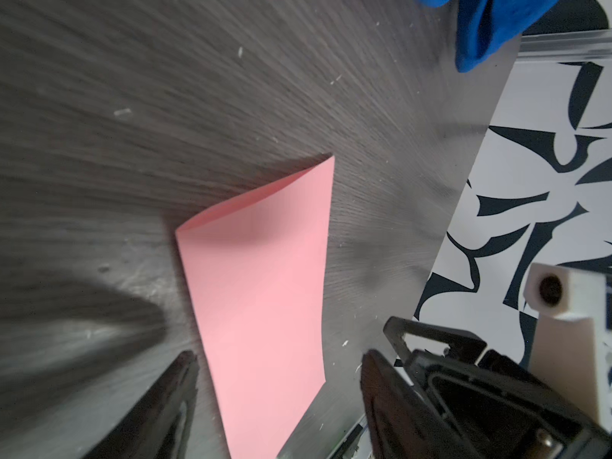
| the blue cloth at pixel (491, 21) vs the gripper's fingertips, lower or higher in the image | higher |
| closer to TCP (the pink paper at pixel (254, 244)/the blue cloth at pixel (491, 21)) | the pink paper |
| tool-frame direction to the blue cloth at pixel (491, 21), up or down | up |
